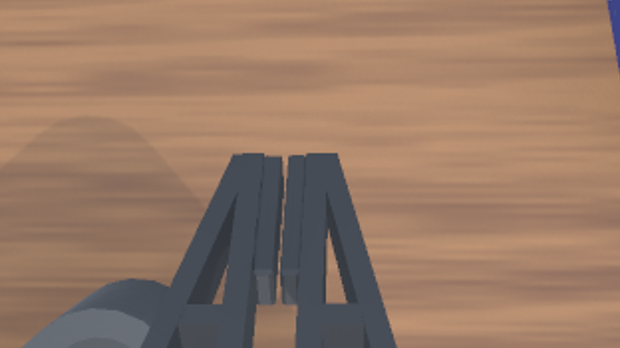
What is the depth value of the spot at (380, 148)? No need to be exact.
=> Approximately 27 cm.
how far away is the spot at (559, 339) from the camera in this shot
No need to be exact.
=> Roughly 27 cm.
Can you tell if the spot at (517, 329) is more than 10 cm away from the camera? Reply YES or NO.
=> YES
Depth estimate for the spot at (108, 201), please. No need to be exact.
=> That's 28 cm.
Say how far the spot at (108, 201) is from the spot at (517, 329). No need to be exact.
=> It's about 11 cm.
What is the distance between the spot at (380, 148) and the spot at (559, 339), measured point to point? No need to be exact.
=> I'd say 7 cm.
